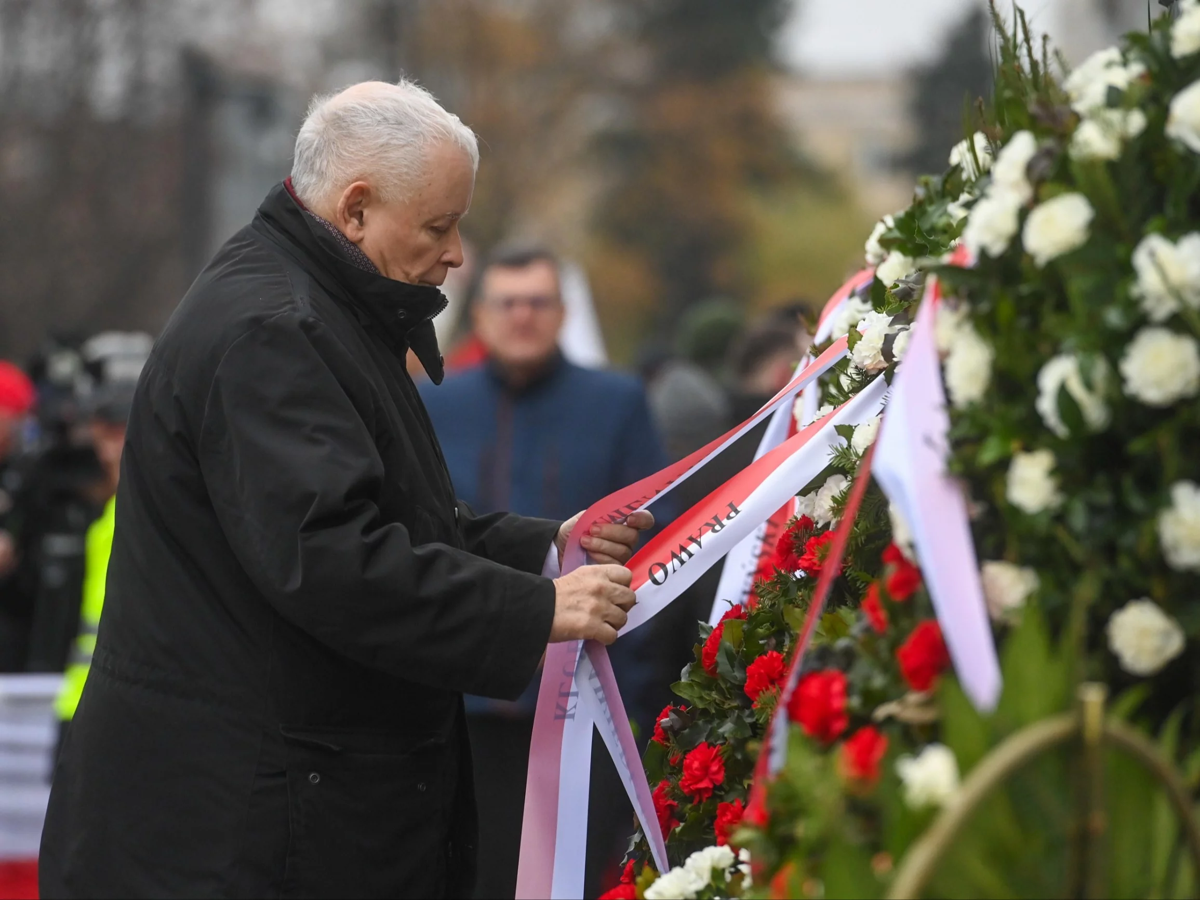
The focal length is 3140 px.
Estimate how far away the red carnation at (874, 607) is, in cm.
433.6
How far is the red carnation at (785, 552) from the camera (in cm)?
592.6
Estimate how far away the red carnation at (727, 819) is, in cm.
517.2
